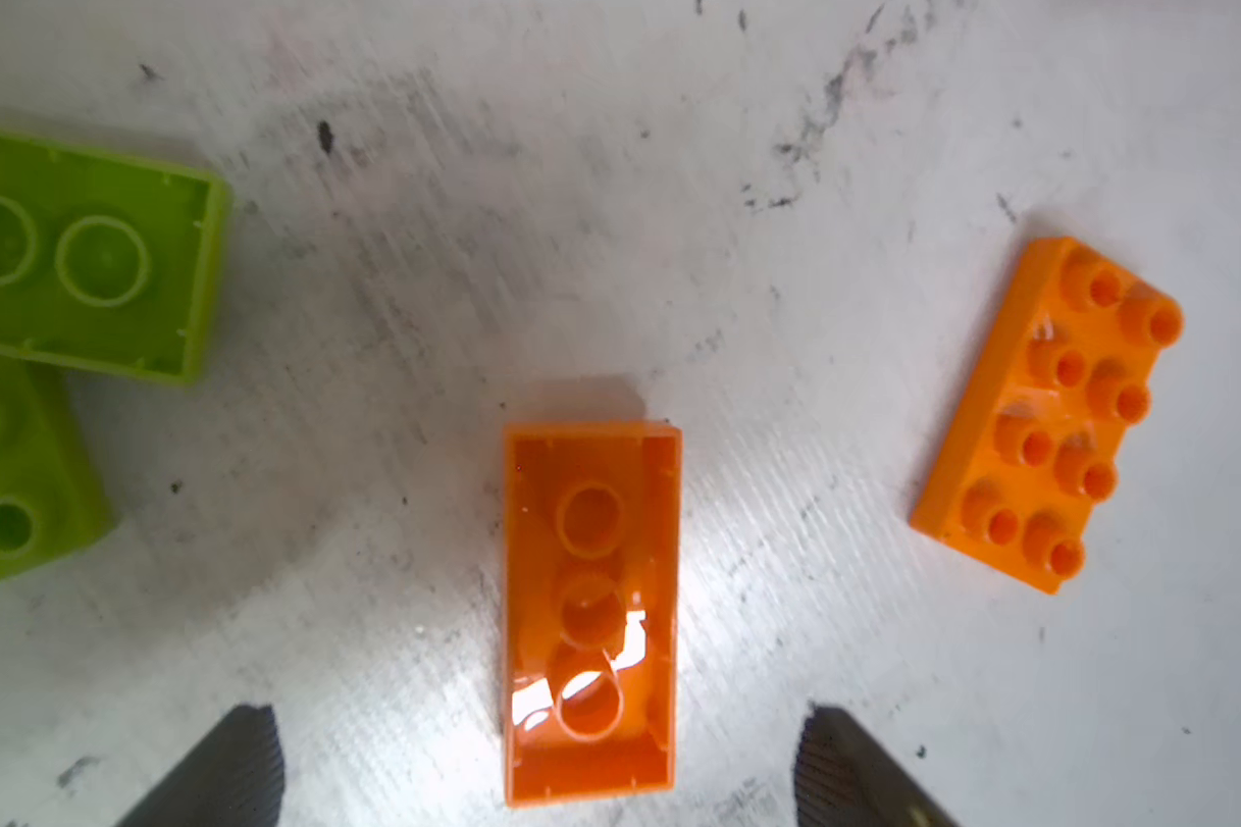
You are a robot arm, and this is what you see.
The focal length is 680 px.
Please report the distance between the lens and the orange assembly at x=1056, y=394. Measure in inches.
Around 5.4 inches.
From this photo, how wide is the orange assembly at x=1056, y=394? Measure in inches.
It's about 1.4 inches across.
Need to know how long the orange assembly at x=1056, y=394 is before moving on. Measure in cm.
Estimated 6.1 centimetres.
